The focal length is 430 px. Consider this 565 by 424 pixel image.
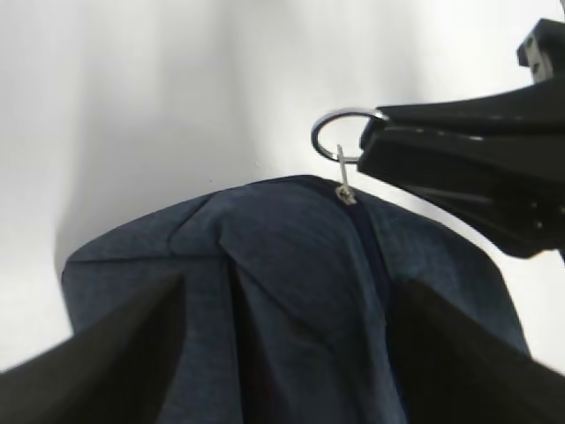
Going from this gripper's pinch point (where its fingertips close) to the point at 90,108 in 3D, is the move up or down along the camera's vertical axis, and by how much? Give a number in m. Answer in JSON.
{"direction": "up", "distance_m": 0.089}

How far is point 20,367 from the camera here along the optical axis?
7.2 centimetres

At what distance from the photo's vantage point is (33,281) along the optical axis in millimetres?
257

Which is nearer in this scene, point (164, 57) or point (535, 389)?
point (535, 389)

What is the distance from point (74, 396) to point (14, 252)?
22.7 cm

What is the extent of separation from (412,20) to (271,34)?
6.98 inches

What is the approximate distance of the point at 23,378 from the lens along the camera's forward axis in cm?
6.8

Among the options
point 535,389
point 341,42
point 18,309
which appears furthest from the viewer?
point 341,42

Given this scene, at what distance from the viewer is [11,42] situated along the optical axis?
261mm

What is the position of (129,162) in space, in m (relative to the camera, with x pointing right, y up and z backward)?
(-0.103, 0.024, -0.292)

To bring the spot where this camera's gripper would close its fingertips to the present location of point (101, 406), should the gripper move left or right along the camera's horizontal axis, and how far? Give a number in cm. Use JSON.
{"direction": "left", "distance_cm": 3.3}

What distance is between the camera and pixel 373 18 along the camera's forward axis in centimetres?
42.5

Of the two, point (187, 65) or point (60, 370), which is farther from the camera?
point (187, 65)

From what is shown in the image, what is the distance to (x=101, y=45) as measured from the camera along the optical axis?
289 millimetres

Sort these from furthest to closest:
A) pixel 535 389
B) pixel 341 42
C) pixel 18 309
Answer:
1. pixel 341 42
2. pixel 18 309
3. pixel 535 389

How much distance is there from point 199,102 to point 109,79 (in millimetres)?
63

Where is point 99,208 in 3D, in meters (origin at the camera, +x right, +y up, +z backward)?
(-0.117, -0.007, -0.280)

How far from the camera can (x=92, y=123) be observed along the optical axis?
11.10 inches

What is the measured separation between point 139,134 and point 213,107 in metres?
0.06

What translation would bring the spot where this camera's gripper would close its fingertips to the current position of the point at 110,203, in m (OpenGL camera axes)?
(-0.114, 0.028, -0.163)

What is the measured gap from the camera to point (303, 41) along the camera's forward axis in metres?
0.38

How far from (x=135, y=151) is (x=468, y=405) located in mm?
262

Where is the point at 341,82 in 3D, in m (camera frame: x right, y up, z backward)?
(0.053, 0.105, -0.396)

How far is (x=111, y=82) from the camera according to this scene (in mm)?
291

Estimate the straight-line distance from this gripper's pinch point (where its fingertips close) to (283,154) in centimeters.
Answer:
24.6

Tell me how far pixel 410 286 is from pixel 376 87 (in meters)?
0.34
